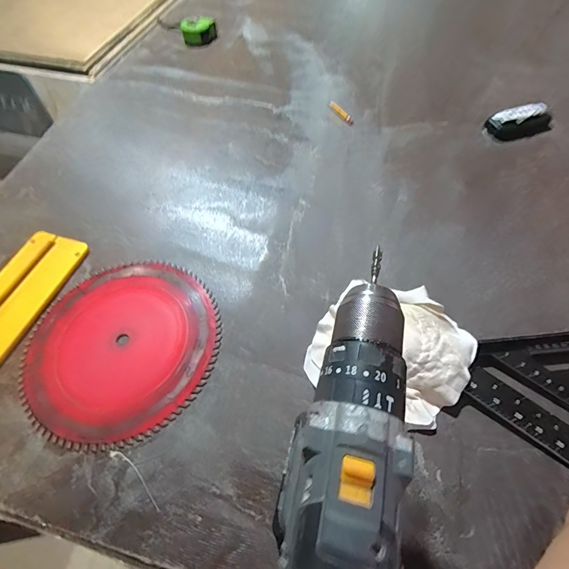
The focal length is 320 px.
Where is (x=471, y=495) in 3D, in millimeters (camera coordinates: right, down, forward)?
(181, 204, 313)

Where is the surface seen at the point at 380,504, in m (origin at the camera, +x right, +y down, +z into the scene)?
(0.040, 0.092, 0.136)

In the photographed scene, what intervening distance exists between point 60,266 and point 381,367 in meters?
0.48

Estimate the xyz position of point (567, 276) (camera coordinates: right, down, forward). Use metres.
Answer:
(0.375, -0.010, 0.430)

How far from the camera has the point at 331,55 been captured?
73.8 cm

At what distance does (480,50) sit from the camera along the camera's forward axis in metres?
0.76

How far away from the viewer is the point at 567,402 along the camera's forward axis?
34.0 cm

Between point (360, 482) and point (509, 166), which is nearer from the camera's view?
point (360, 482)

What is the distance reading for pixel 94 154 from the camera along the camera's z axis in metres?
0.59

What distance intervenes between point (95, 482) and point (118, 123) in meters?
0.60

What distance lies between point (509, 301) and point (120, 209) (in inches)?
23.00

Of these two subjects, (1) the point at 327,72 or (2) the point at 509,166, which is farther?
(1) the point at 327,72

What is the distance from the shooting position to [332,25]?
812 mm

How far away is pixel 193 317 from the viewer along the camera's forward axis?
42.1 cm

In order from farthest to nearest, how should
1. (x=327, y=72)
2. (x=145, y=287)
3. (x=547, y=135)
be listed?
(x=327, y=72) > (x=547, y=135) > (x=145, y=287)

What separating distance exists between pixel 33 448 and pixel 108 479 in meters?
0.09

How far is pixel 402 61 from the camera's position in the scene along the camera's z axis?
741 millimetres

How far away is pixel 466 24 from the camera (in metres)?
0.81

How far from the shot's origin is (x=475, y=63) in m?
0.72

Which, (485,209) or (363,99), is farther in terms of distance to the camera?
(363,99)

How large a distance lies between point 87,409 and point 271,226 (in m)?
0.33

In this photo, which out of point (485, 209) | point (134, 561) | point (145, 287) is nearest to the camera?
point (134, 561)

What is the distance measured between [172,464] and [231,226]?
1.053 feet
